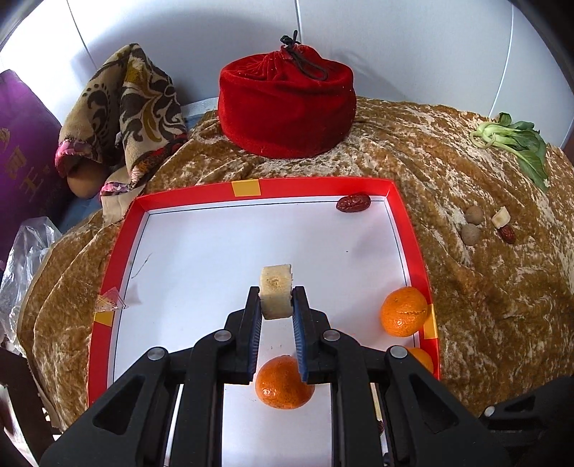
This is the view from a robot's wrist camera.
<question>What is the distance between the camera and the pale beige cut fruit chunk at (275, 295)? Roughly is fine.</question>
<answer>4 in</answer>
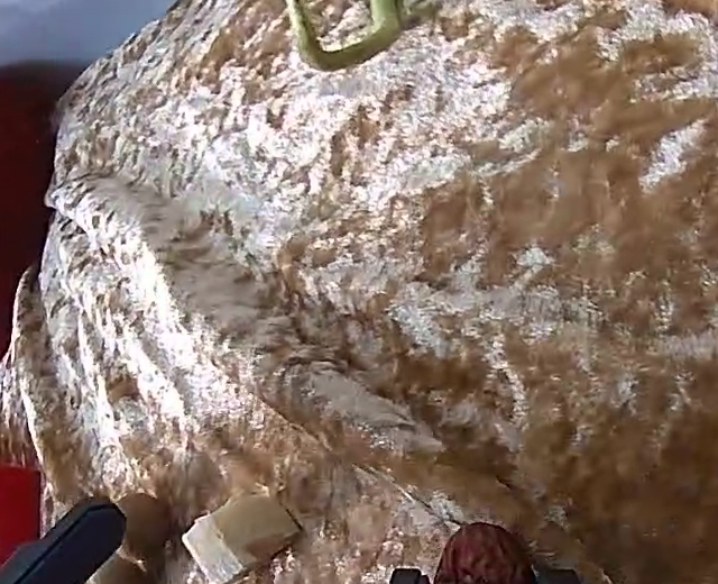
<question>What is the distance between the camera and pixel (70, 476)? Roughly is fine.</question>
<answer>10 in</answer>
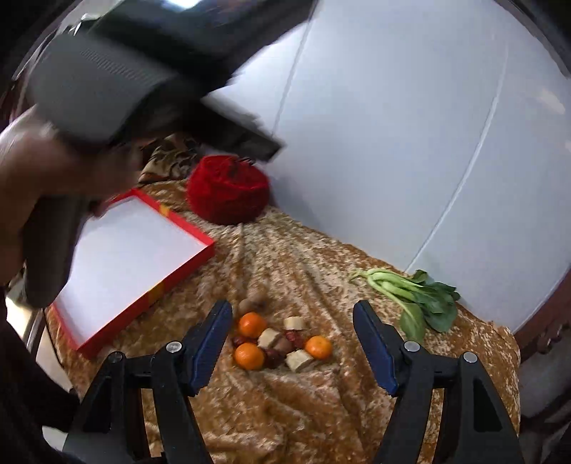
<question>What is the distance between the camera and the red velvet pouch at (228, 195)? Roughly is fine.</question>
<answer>15 in</answer>
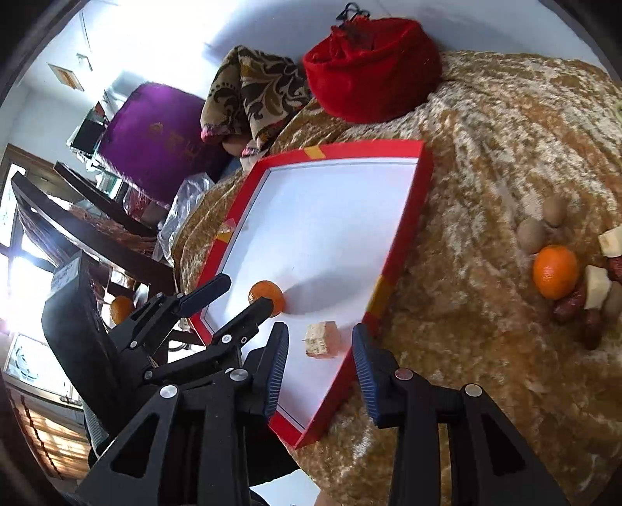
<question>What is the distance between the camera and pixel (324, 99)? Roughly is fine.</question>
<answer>10 in</answer>
